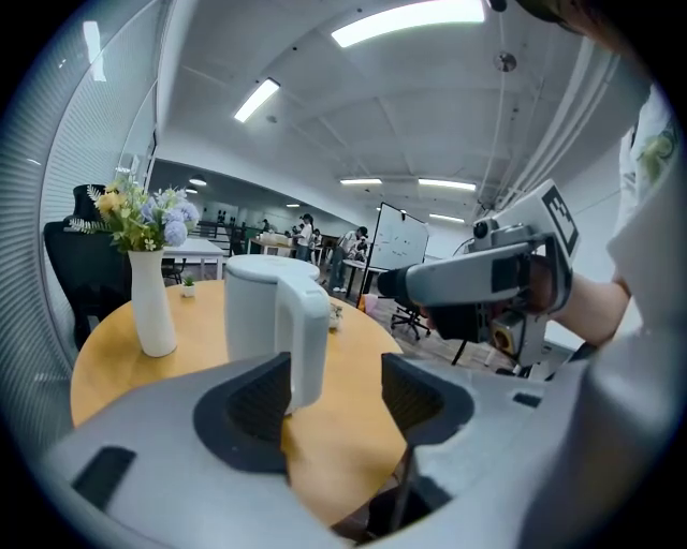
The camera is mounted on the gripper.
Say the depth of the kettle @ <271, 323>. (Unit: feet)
0.5 feet.
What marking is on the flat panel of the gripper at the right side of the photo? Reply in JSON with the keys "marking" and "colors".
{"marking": "square blocky tag pattern", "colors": ["black", "white"]}
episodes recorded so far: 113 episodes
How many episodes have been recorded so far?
So far, 113 episodes have been recorded.
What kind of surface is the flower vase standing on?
A round, light wood-coloured tabletop
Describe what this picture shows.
A fisheye view past gripper jaws shows a white kettle and a vase of flowers on a round wooden-looking table, with another gripper at the right and people in the room behind.
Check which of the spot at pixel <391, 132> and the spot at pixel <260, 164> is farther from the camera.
The spot at pixel <260, 164>.
